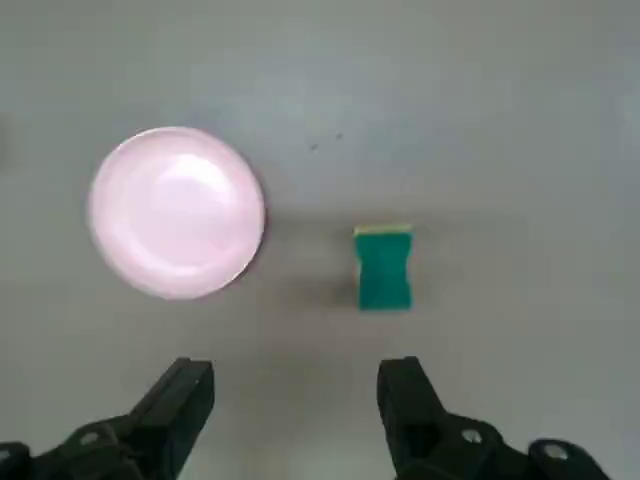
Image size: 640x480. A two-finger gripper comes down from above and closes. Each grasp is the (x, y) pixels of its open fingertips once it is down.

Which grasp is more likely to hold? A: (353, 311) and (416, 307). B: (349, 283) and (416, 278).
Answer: B

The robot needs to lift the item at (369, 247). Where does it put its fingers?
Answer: [[349, 272], [412, 267]]

